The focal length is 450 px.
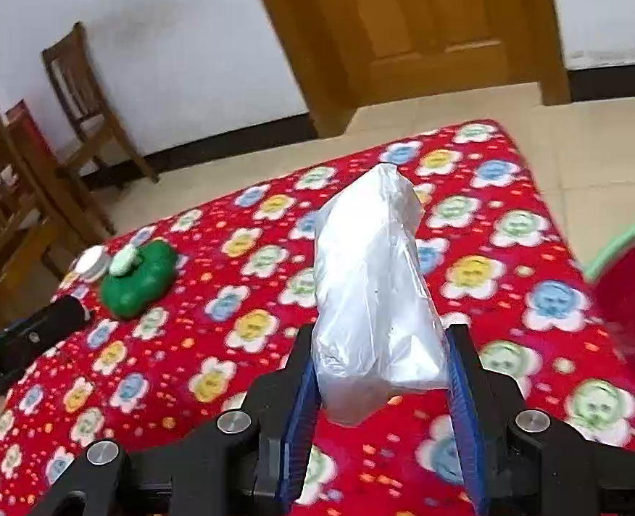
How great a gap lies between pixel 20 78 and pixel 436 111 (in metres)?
2.320

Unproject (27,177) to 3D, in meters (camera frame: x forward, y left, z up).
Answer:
(1.242, 0.970, 0.237)

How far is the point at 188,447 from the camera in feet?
0.236

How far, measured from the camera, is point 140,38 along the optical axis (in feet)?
5.482

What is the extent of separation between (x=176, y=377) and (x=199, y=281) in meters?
0.103

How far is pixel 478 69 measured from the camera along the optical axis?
4.998 feet

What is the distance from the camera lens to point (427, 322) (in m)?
0.111

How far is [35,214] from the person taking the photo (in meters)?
1.349

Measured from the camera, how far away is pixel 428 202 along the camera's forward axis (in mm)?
349

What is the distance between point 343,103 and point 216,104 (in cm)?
55.4

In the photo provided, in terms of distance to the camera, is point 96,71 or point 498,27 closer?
point 498,27

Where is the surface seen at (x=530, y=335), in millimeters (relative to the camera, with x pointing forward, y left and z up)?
(226, -116, -45)

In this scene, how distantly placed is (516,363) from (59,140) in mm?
2787

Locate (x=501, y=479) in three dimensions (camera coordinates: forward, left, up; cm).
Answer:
(6.4, -2.9, -3.8)

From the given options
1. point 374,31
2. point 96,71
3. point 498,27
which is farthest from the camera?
point 96,71

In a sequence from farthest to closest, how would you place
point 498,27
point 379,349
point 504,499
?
point 498,27 → point 379,349 → point 504,499

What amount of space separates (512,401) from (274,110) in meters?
1.817

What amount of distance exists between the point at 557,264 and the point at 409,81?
160.6 centimetres

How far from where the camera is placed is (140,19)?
5.253 feet

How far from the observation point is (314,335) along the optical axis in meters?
0.111

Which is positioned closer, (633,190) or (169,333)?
(169,333)

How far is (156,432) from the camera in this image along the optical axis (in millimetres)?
291
